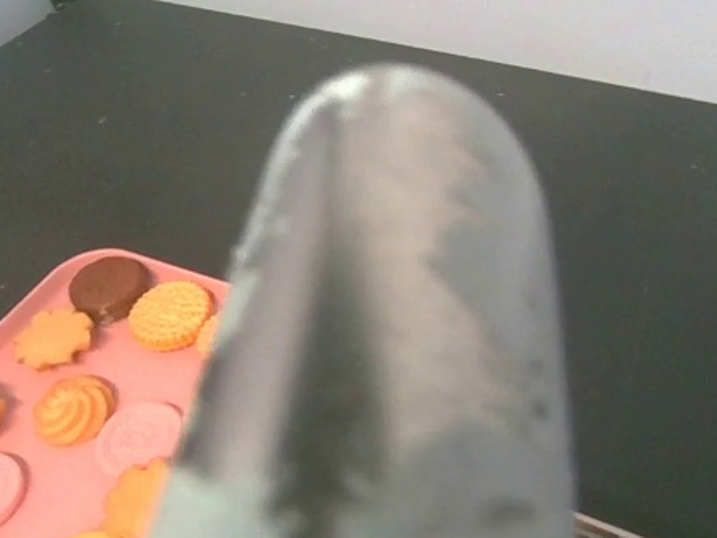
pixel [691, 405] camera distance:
353 millimetres
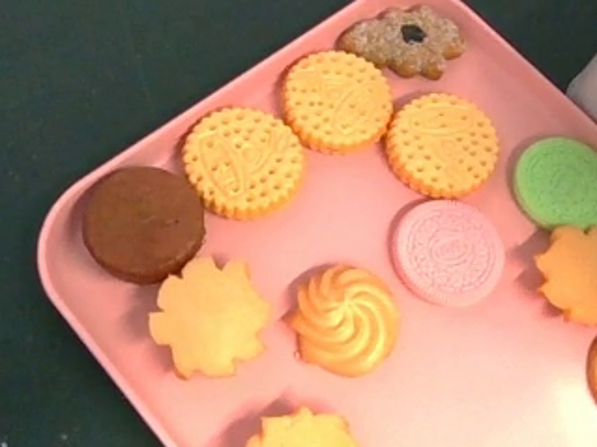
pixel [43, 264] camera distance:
295 millimetres
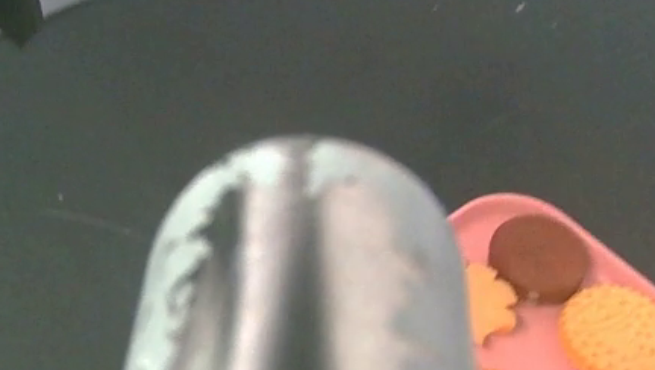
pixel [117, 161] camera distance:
371 millimetres
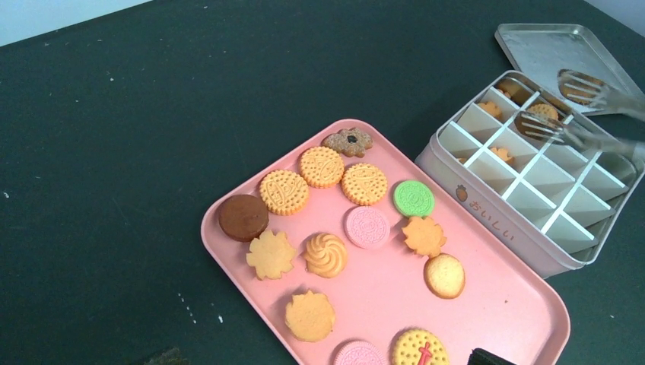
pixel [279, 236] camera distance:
297 millimetres
